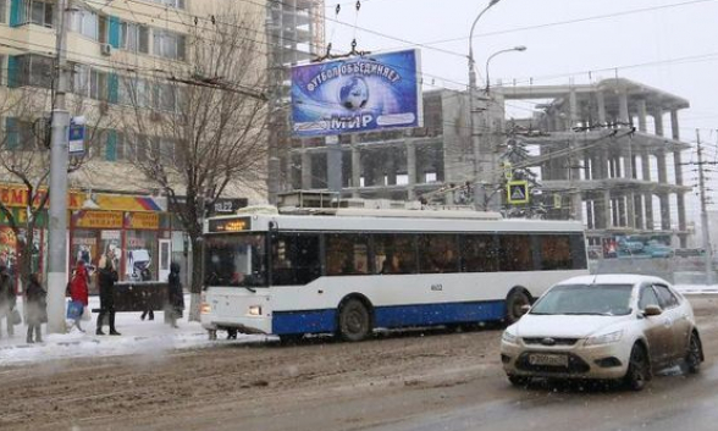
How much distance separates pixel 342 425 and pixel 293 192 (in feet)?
35.3

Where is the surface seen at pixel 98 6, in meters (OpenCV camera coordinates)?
(-11.76, -9.42, 35.55)

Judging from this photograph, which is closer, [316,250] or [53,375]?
[53,375]

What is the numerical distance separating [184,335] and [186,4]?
982 inches

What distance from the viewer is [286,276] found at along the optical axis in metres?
17.1

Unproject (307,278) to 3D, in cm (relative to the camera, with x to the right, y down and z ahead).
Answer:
(-114, 139, 1738)

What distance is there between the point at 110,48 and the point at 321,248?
21.9 meters

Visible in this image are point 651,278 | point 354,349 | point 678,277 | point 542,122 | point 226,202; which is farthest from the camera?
point 542,122

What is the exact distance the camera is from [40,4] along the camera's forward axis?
34.1 metres

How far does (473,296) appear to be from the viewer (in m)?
20.3

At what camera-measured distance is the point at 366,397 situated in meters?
10.1

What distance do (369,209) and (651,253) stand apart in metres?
55.8

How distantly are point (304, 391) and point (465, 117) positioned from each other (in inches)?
1776

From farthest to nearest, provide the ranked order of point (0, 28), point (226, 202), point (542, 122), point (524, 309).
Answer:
point (542, 122)
point (0, 28)
point (226, 202)
point (524, 309)

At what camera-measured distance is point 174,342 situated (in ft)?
60.6

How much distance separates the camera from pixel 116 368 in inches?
532

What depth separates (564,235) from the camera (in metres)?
22.8

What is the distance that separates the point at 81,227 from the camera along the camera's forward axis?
34.5m

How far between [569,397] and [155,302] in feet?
52.9

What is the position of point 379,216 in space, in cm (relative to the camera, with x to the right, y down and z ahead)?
(48, 3, 1899)

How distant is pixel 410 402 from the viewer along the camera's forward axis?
974cm

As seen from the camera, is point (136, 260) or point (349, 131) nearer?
point (349, 131)

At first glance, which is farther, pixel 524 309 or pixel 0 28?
pixel 0 28
